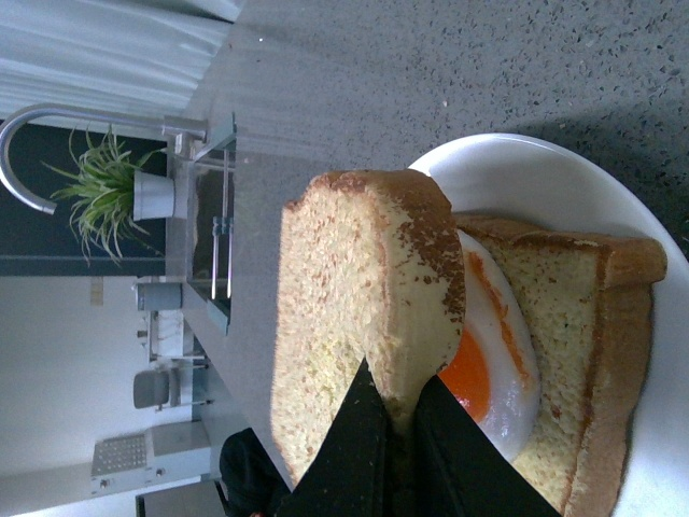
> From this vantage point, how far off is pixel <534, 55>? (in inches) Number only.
7
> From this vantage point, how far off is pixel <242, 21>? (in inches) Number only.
27
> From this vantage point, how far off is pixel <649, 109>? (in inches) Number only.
6
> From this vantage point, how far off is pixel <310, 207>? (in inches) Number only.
5
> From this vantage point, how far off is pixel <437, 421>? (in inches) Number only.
3
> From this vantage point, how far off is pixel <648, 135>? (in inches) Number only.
6
